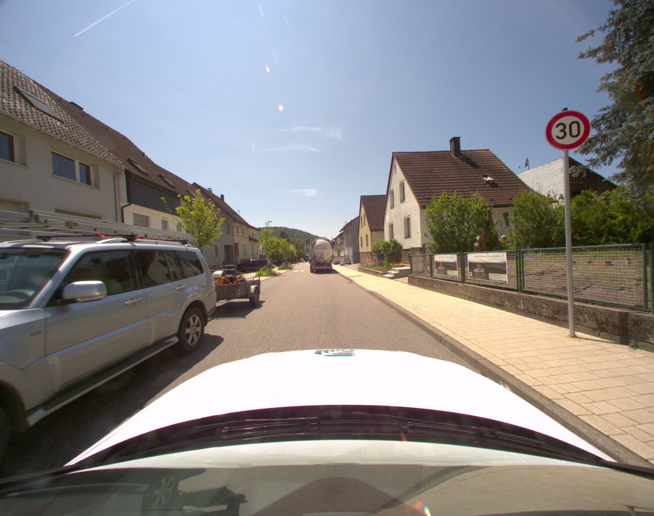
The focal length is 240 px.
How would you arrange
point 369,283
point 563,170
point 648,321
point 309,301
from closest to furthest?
1. point 648,321
2. point 563,170
3. point 309,301
4. point 369,283

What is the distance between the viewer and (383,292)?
31.1 feet

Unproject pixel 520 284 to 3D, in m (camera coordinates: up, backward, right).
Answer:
(-0.58, -5.21, 4.01)

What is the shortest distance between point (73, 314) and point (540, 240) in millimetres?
14394

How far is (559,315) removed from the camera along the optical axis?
4242 mm

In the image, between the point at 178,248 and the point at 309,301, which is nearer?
the point at 178,248

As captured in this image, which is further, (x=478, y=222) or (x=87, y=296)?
(x=478, y=222)

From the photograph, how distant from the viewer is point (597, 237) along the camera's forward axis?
954 cm

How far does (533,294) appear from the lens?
4896 millimetres

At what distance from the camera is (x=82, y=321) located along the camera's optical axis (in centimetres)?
231

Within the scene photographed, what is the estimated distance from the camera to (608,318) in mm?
3572

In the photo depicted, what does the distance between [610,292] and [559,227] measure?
9.25 m

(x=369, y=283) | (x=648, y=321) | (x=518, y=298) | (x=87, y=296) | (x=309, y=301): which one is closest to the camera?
(x=87, y=296)

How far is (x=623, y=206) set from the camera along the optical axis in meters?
9.48

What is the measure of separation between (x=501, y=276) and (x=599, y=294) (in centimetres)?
173

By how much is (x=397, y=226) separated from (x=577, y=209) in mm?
10661

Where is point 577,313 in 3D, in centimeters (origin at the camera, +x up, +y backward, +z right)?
(-92, -399, 401)

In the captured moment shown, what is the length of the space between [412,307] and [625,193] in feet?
28.8

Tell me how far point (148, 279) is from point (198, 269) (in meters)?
1.64

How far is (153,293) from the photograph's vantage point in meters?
3.20

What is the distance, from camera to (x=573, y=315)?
13.2ft

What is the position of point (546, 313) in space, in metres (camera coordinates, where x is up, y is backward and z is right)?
(-1.05, -4.54, 3.99)
